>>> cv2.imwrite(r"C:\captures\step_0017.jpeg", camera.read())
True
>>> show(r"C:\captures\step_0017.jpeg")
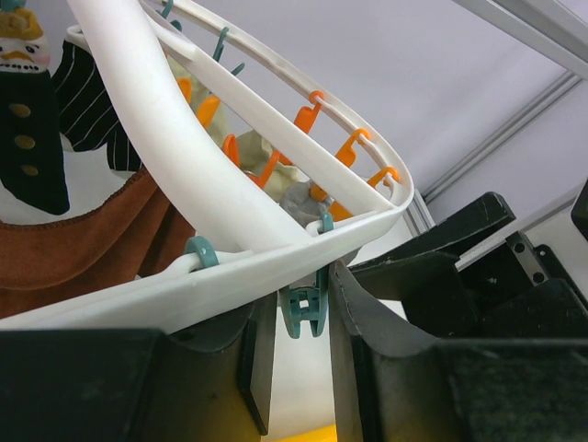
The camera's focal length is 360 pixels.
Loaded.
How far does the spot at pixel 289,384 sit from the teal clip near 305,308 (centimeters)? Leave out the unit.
42.9
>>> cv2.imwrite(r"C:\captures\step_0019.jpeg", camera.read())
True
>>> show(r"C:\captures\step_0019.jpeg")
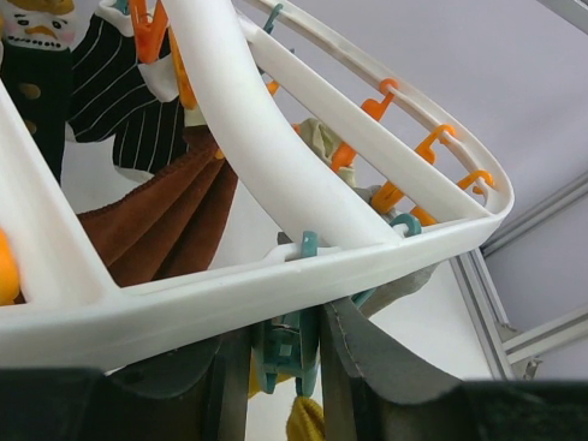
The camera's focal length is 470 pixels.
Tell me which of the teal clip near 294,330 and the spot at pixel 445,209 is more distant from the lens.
spot at pixel 445,209
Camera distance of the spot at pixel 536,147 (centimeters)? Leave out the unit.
85.1
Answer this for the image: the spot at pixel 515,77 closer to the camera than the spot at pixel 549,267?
Yes.
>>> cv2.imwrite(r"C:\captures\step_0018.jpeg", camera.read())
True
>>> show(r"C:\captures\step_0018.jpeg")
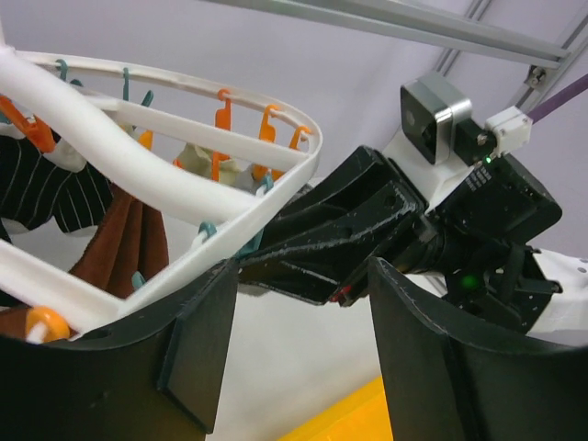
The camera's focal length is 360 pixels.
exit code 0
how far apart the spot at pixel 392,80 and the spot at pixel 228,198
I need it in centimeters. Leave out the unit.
85.9
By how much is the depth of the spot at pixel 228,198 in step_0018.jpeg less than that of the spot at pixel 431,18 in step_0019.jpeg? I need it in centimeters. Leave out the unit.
44.6
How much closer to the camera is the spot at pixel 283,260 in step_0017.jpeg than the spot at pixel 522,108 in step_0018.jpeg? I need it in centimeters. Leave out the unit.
54.9
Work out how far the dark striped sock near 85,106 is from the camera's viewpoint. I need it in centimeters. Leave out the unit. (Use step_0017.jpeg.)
26.3
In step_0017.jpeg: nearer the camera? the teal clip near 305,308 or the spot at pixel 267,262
spot at pixel 267,262
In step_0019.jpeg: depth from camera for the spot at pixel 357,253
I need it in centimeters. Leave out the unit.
12.6
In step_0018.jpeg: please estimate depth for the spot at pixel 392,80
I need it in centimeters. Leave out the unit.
90.5
